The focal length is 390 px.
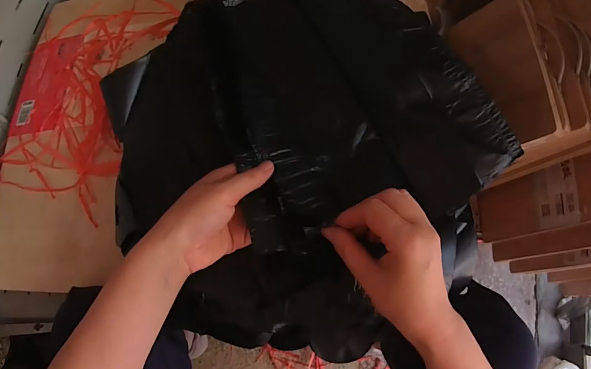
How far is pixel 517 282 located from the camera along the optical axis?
0.838 meters

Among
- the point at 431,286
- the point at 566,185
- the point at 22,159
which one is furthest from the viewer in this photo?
the point at 566,185

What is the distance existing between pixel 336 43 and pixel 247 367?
2.150 ft

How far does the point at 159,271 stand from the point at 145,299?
26 mm

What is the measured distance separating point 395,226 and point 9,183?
0.540 meters

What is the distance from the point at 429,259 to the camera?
26.8cm

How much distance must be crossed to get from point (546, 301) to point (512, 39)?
0.706 meters

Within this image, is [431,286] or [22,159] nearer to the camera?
[431,286]

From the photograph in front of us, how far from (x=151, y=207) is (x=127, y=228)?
39mm

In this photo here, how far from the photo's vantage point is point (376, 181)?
391 millimetres

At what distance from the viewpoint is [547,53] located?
1.430 ft

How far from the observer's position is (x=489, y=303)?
41.3cm

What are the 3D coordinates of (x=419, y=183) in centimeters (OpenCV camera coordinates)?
(12.8, -0.3, 38.6)

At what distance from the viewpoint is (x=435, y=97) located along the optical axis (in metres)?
0.375

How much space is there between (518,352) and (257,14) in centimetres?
48.9

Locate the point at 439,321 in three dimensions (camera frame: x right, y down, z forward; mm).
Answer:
(111, 103, 269)

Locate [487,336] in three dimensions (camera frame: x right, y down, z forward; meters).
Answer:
(0.211, 0.159, 0.359)

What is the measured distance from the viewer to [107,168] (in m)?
0.476

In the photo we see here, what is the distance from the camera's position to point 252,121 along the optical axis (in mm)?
374

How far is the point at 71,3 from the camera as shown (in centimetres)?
58.2

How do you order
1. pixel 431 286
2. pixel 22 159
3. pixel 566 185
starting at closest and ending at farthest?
pixel 431 286 < pixel 22 159 < pixel 566 185
